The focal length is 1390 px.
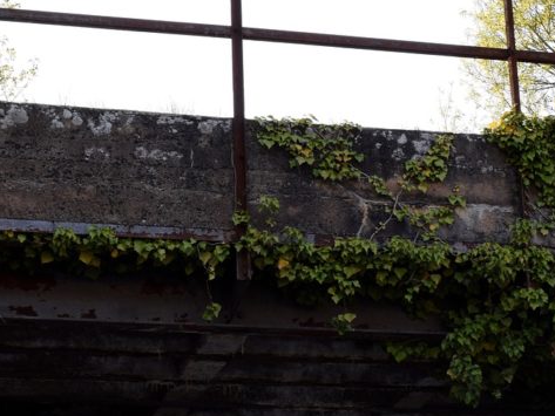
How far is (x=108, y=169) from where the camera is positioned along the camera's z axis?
854 centimetres

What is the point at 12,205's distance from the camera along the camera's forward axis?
27.3ft

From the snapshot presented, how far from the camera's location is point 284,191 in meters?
8.79

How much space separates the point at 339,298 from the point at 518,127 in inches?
69.7

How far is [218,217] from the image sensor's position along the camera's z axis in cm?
861

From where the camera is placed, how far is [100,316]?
28.6ft

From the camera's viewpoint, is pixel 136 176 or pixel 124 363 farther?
pixel 124 363

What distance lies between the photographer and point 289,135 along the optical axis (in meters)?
8.88

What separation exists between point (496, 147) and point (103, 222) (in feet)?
8.85

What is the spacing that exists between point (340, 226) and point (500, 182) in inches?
46.7

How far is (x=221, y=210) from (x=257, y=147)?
1.62 feet

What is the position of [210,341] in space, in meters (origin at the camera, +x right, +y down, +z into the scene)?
(-0.46, 0.91, 9.55)

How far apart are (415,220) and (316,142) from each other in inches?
32.3

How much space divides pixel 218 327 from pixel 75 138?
4.95 feet

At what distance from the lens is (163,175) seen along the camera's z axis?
8609 millimetres

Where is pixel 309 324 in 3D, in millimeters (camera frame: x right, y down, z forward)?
(206, 753, 9035)

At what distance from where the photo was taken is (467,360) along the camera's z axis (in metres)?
9.05

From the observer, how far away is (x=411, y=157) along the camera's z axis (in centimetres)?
912

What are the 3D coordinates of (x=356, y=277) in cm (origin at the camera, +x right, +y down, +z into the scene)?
(51, 45, 897)

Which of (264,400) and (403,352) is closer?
(403,352)
